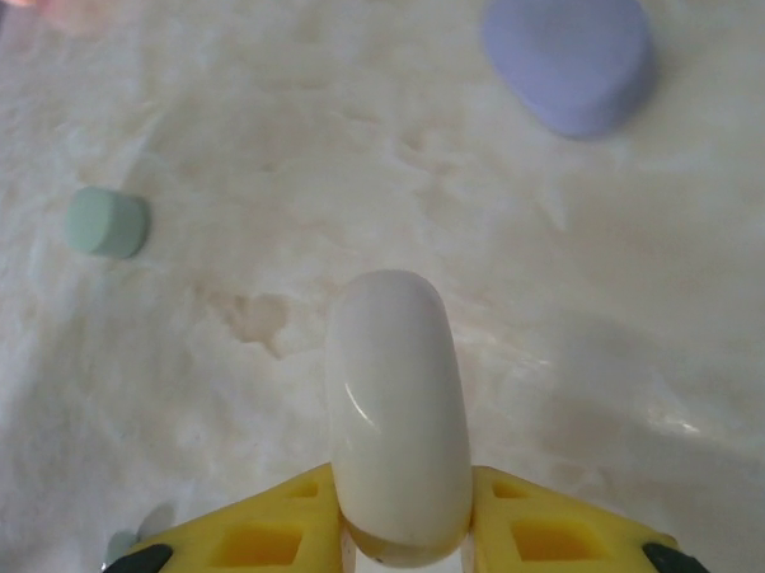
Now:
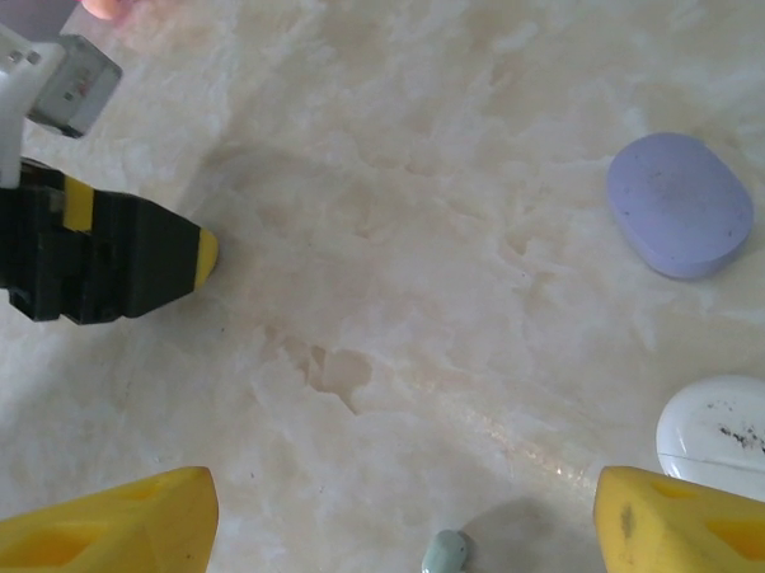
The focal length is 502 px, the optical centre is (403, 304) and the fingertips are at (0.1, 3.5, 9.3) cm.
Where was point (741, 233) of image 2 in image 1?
[632, 50]
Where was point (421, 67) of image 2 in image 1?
out of view
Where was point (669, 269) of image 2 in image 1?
[565, 126]
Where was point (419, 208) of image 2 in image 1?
[317, 126]
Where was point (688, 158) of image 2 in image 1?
out of view
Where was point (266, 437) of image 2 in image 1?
[206, 397]
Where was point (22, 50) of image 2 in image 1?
out of view
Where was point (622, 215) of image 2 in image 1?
[501, 71]
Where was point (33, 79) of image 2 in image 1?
out of view
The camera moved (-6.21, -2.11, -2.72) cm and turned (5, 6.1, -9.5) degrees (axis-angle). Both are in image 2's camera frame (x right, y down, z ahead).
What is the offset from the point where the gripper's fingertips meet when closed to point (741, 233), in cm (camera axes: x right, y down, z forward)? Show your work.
In image 1: (632, 50)
Lens distortion: small
With the camera's turn undone = (632, 50) rotated by (-5, -6.1, 9.5) degrees = (595, 146)
Parallax in x = 595 - 741 = -146 px
Pixels from centre = 595 - 403 = 192 px
Depth = (focal length · move right - pixels from centre · move ahead) / parallax = (502 · (-6.21) - 192 · (-2.72)) / (-146) = (-3117.42 - (-522.24)) / (-146) = -2595.18 / (-146) = 17.8 cm
Right of the camera ≈ 12.2 cm
Down from the camera ≈ -2.6 cm
Offset = (right, down, depth) - fingertips = (12.2, -2.6, 17.8) - (0.1, 3.5, 9.3) = (12.1, -6.1, 8.5) cm
Is that point where the fingertips would close? no
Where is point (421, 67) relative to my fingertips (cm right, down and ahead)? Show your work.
In image 1: out of view, so can't triangulate
Estimated depth ≈ 29.5 cm
Right of the camera = (x - centre x) · depth / focal length = (421 - 403) · 29.5 / 502 = 1.1 cm
Down from the camera = (y - centre y) · depth / focal length = (67 - 304) · 29.5 / 502 = -13.9 cm
Offset = (right, down, depth) - fingertips = (1.1, -13.9, 29.5) - (0.1, 3.5, 9.3) = (1.0, -17.4, 20.2) cm
Is that point where the fingertips would close? no
